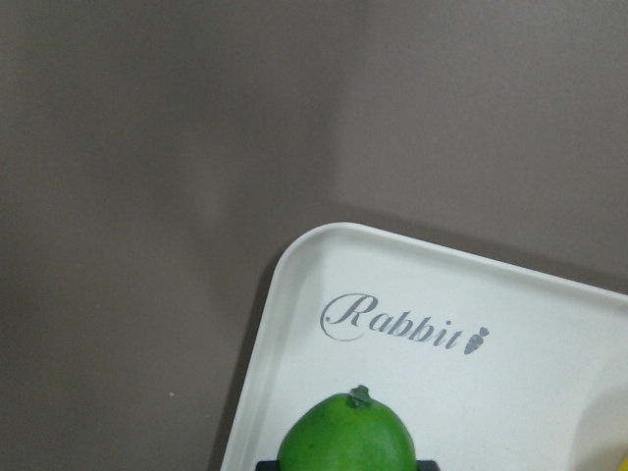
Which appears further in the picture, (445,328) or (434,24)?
(445,328)

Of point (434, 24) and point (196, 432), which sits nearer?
point (434, 24)

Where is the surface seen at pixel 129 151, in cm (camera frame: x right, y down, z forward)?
(-9.2, -4.3, 22.5)

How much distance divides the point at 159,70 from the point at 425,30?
5.11 inches

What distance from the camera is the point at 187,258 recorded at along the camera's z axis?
0.768 feet

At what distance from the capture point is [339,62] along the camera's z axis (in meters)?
0.222

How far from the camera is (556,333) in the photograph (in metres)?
0.243

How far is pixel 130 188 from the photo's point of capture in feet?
0.749

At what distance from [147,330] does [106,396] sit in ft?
0.145

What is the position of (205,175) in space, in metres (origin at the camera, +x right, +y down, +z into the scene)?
(-0.054, -0.032, 0.228)

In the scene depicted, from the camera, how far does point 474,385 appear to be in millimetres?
246

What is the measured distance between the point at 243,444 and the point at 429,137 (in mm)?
188

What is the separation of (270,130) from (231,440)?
15.8 cm

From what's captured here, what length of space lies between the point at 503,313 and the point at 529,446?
0.259ft

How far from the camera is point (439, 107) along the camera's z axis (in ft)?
0.743

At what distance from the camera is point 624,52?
225mm

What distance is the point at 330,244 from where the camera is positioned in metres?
0.232

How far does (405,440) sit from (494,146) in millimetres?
151

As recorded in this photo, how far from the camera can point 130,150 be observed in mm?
225

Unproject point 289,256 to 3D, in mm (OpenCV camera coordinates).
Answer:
(-12, 9, 224)

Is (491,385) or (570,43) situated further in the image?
(491,385)
